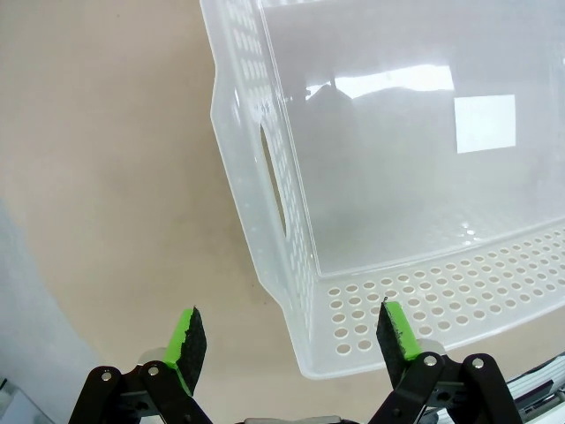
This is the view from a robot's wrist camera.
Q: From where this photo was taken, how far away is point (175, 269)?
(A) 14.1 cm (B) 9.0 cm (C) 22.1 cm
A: (C)
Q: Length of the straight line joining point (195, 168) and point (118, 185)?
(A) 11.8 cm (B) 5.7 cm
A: (B)
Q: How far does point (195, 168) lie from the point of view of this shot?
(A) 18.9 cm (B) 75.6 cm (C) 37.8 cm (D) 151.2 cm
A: (A)
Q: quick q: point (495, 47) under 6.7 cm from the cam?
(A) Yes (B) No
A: (B)
